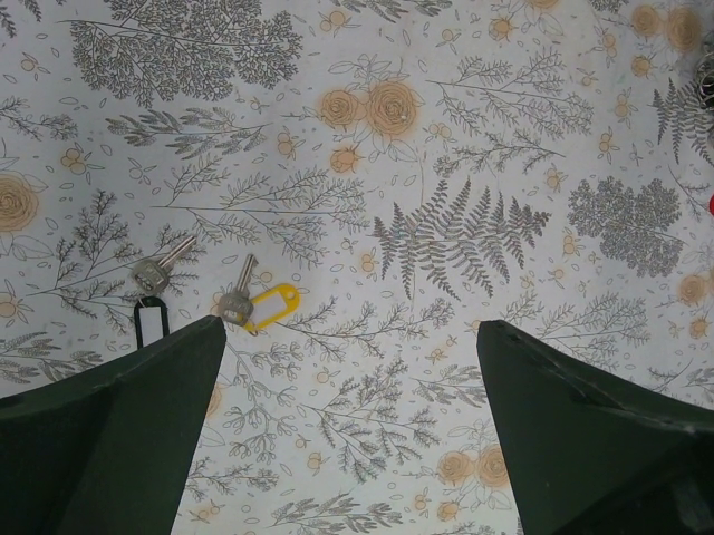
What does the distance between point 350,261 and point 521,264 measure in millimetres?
148

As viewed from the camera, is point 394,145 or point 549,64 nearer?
point 394,145

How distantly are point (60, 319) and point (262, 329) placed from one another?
0.449ft

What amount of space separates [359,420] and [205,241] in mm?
182

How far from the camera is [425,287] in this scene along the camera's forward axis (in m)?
0.351

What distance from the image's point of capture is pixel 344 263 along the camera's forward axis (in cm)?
33.5

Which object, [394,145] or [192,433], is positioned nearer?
[192,433]

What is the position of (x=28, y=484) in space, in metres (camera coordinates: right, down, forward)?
(-0.048, 0.031, 0.063)

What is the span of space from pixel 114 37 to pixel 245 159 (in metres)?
0.118

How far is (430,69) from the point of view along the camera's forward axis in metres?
0.341

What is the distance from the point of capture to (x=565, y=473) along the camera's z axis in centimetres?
9.0

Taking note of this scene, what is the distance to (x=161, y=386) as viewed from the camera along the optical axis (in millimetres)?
103

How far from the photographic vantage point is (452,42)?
344 millimetres

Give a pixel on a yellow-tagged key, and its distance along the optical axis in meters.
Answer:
(256, 303), 0.322 meters

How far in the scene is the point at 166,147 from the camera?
304 mm

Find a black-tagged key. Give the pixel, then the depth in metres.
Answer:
(150, 292), 0.306 metres

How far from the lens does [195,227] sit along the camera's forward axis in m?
0.311

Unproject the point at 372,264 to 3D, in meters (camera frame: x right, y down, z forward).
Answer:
(0.010, -0.007, 0.340)

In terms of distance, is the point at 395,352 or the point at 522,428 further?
the point at 395,352
